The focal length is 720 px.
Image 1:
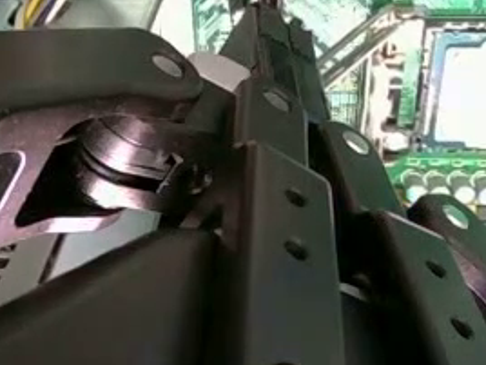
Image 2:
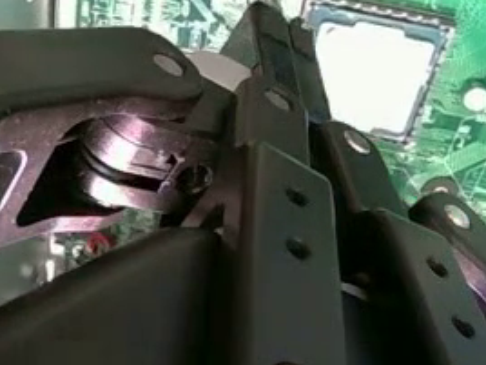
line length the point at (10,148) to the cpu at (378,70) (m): 0.14
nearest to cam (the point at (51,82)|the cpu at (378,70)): point at (51,82)
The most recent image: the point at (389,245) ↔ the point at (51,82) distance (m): 0.05
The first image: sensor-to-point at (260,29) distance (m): 0.16
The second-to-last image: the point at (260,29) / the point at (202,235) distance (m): 0.08
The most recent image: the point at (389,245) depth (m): 0.11
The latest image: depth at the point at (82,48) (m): 0.11
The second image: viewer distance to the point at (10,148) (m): 0.10
